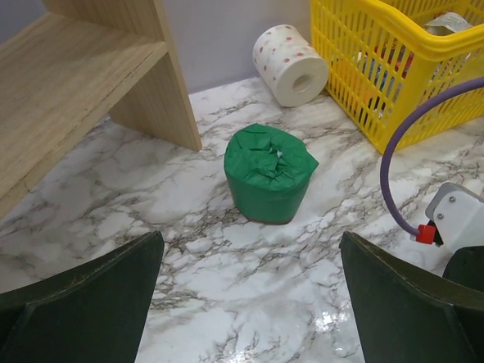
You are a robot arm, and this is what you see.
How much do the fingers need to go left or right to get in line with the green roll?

right by 0.6 inches

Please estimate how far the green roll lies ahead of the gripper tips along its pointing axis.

8.2 inches

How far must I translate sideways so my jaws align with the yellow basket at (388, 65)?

right by 7.0 inches

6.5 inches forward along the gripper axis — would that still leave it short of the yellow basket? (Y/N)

Y

